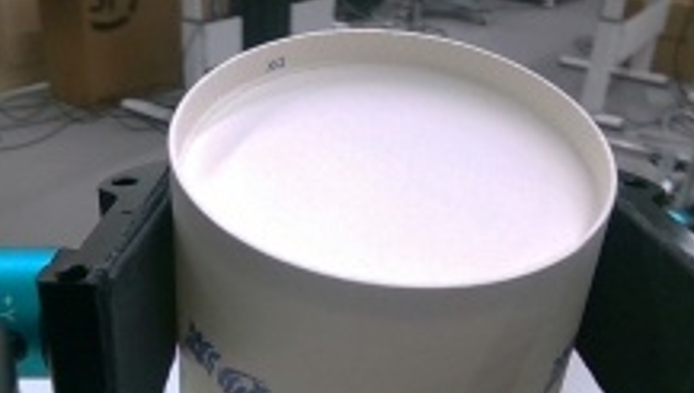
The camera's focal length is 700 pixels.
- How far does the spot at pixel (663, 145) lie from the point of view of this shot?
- 2.49 m
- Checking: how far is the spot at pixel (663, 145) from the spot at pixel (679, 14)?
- 1.02 m
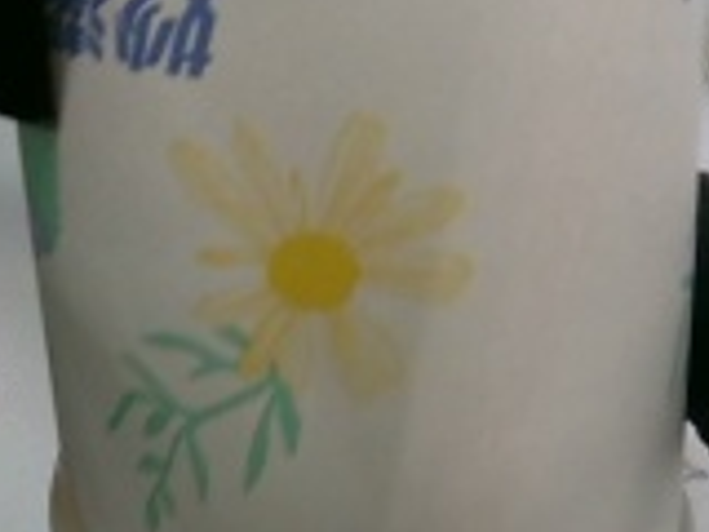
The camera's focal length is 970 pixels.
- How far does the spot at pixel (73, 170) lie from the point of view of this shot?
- 0.08 m
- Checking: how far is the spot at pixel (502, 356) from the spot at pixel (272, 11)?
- 0.03 m
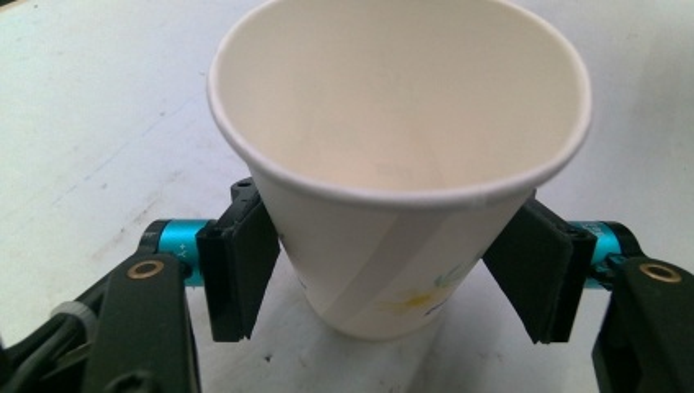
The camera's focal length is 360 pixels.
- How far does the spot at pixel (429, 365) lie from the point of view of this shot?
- 0.11 m
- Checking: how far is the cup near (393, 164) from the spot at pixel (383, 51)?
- 0.03 m
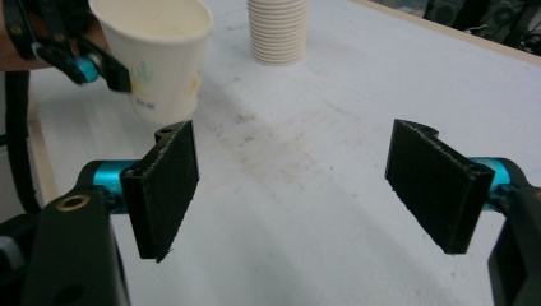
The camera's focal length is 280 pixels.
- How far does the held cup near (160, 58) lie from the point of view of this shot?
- 0.18 m
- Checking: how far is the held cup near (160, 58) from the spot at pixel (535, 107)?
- 0.36 m
